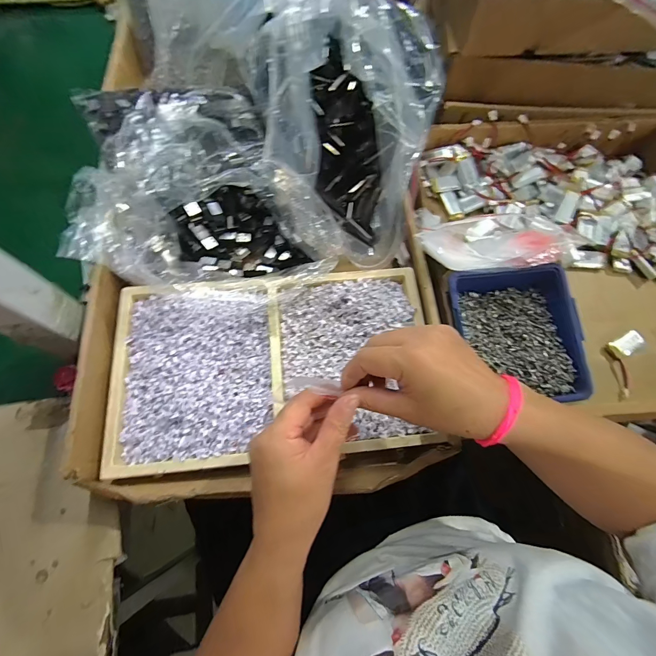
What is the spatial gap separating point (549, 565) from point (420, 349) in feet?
0.583

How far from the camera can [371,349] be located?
24.1 cm

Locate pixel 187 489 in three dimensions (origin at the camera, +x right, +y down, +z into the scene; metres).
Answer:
(-0.127, 0.146, 0.303)

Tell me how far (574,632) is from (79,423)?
388 mm

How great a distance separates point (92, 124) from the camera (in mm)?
411

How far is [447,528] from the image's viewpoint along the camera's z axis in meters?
0.387

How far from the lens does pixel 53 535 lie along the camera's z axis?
318 millimetres

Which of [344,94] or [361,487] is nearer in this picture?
[361,487]

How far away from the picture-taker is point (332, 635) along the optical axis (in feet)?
0.763

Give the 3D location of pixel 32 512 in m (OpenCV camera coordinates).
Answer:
(-0.285, 0.178, 0.324)

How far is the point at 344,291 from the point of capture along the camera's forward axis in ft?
1.271

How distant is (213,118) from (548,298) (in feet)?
1.392

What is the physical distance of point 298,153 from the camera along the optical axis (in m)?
0.405

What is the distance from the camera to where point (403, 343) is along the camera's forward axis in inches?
9.24

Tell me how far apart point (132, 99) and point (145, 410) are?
1.176 feet

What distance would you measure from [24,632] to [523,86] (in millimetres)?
961

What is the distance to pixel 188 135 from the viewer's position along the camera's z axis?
1.310ft

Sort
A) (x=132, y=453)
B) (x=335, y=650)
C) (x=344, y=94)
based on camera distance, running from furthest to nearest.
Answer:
(x=344, y=94) → (x=132, y=453) → (x=335, y=650)

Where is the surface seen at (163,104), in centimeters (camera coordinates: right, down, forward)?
(-18.9, -25.6, 40.5)

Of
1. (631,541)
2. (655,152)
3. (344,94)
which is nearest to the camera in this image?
(631,541)

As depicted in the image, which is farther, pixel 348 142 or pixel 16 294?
pixel 348 142

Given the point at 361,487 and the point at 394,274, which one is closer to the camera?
the point at 361,487

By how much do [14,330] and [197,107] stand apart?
0.997ft
